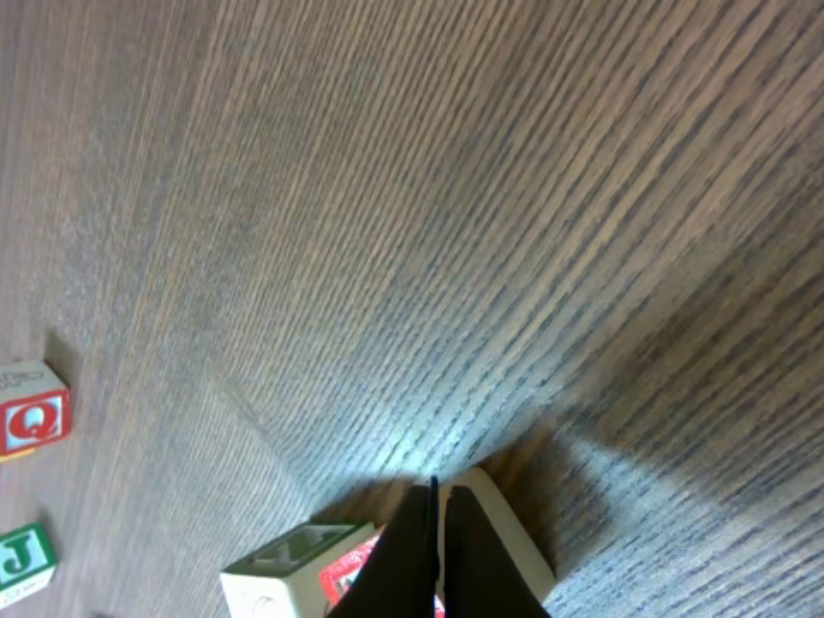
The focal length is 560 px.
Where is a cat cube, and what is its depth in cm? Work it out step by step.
Location: (21, 411)
Endpoints: (11, 366), (29, 448)
Span in pixels = √((29 − 11)² + (448 − 366)²) = 84 px
Physical span ≈ 3.9 cm
Distance from the camera = focal length × physical span / span in pixels = 560 × 3.9 / 84 = 26.0 cm
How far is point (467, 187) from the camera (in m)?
0.115
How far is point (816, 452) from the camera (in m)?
0.086
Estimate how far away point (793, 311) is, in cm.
8.5
